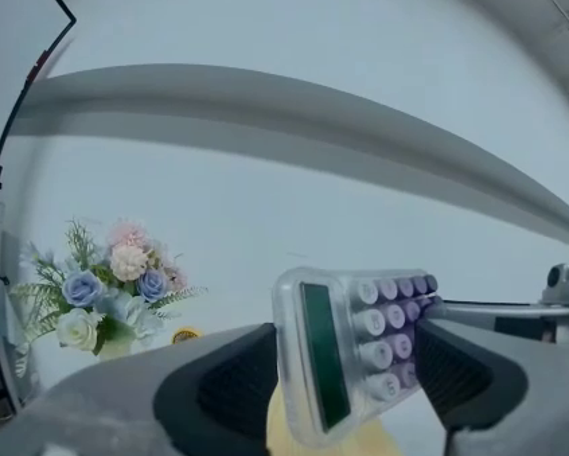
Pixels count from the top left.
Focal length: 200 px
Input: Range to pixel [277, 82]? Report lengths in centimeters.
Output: 43cm from the camera.
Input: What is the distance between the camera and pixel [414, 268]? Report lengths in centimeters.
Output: 52cm from the camera.
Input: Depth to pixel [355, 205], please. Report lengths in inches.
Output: Maybe 21in.
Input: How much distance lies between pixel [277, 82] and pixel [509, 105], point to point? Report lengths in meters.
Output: Estimated: 0.92m.
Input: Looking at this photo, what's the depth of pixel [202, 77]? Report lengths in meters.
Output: 0.46m, roughly.
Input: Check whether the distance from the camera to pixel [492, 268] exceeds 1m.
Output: no
